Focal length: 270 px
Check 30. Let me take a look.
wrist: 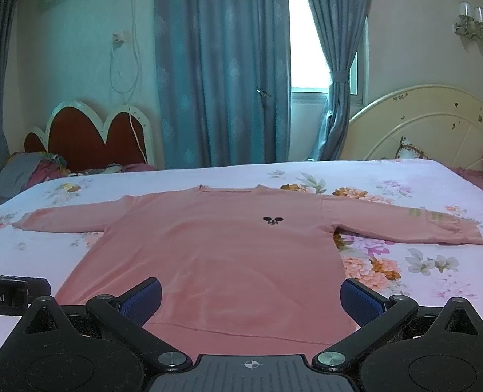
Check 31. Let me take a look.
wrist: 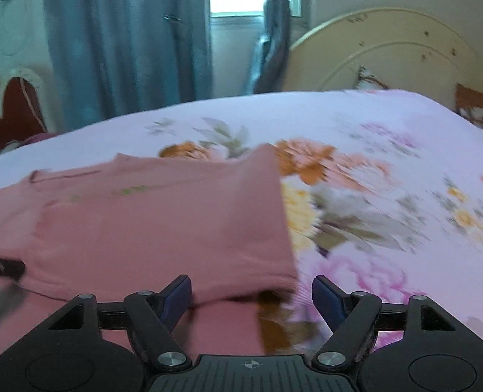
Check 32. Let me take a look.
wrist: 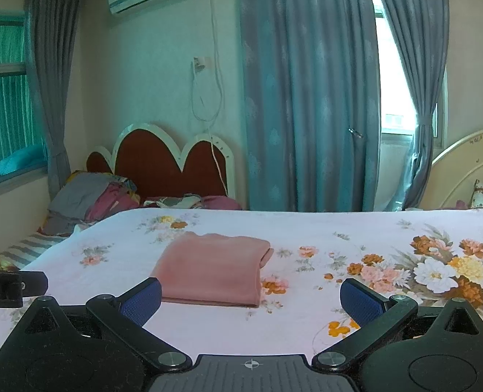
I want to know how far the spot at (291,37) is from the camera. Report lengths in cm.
143.8 cm
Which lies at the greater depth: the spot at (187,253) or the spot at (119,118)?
the spot at (119,118)
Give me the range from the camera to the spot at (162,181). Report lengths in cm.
197.2 cm
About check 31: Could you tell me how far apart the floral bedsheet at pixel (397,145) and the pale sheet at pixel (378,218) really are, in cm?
18.9 cm
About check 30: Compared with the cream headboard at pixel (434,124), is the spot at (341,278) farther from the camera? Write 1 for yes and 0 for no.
0
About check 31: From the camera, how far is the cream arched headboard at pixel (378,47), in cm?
117.8 cm
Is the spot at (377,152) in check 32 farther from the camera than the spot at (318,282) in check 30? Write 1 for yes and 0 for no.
1
